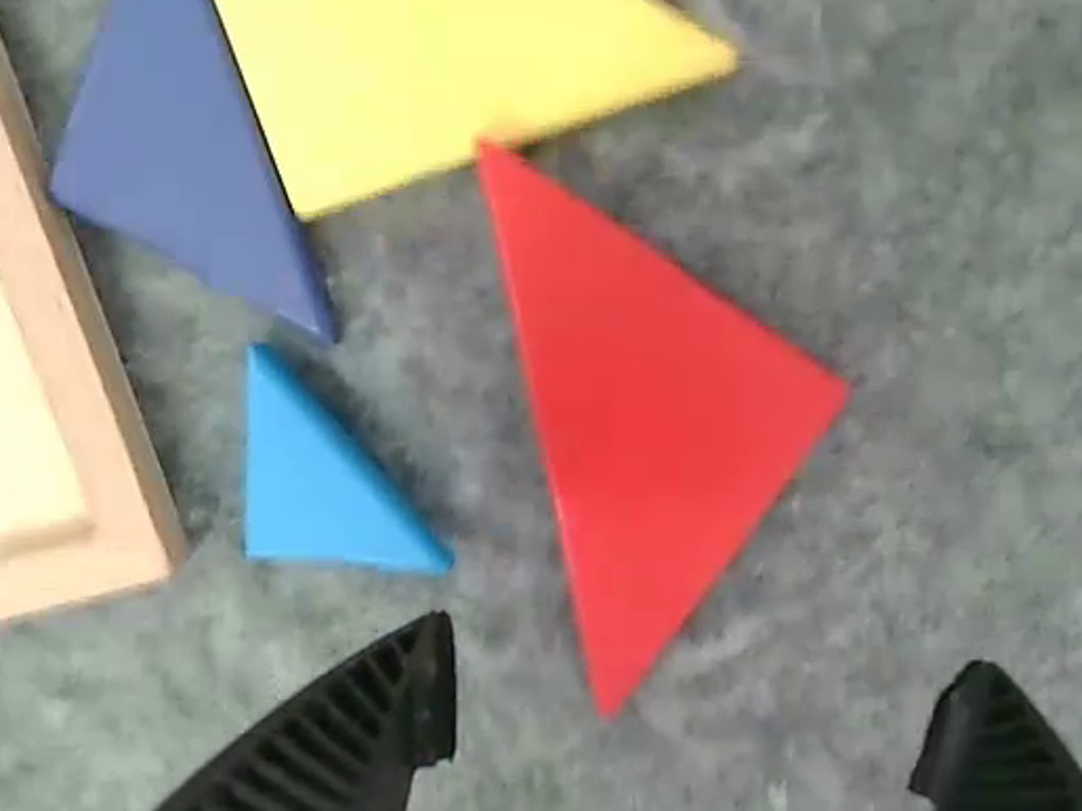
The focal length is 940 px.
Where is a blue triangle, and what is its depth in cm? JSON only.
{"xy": [164, 162], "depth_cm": 15.1}
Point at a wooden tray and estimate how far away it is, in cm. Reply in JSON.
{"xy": [5, 492], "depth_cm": 17.0}
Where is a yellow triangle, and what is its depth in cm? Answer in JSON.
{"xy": [375, 89], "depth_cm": 14.6}
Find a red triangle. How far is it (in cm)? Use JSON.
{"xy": [677, 412], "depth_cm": 15.8}
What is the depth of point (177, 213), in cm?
15.3
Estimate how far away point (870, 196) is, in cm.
15.3
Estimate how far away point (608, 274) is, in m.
0.15
